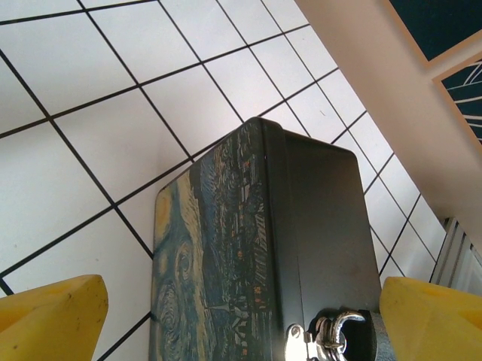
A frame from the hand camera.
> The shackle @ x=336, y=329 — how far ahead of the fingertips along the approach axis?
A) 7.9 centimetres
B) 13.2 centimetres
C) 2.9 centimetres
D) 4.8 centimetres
C)
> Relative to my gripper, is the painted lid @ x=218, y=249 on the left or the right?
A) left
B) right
A)
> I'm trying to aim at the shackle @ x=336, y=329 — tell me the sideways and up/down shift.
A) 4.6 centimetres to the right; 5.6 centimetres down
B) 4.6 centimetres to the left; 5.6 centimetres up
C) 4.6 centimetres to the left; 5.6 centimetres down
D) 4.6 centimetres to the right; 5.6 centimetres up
A)
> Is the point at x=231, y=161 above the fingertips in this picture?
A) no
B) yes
B)
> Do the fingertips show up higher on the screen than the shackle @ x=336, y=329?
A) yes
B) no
A)
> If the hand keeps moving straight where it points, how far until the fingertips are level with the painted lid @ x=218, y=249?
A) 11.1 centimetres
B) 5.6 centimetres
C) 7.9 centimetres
C)
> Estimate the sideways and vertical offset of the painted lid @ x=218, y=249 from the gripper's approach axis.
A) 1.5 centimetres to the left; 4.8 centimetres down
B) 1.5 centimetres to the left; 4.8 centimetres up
A)
